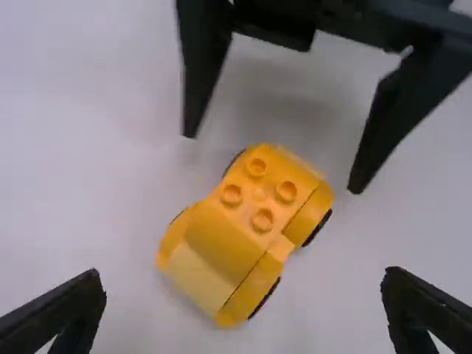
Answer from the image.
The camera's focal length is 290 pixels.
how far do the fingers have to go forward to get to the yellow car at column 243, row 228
The yellow car at column 243, row 228 is 2.6 cm ahead.
